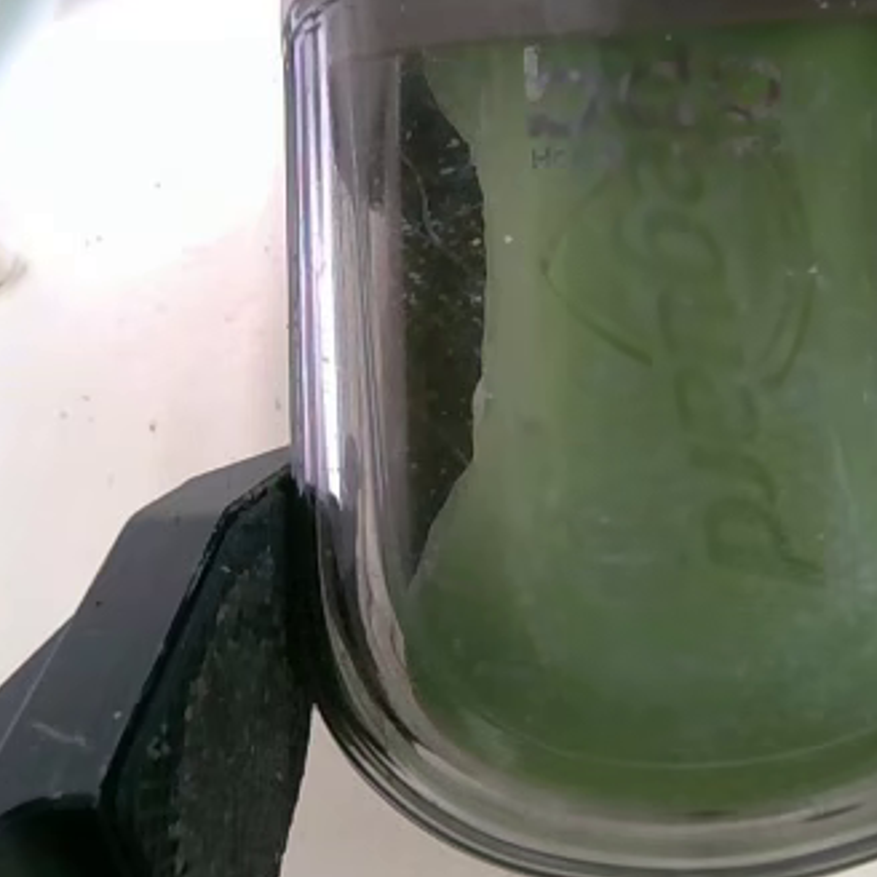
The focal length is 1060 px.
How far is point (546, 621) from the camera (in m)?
0.079
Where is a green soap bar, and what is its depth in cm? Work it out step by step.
Pixel: (693, 594)
Endpoints: (657, 35), (710, 811)
Size in the image = √((710 - 657)² + (811 - 35)²) = 778 px
True size ≈ 6.0 cm
Distance = focal length · true size / size in the image = 1060 · 6.0 / 778 = 8.2 cm
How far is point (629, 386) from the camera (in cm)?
8.1
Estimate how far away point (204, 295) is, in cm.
24.1
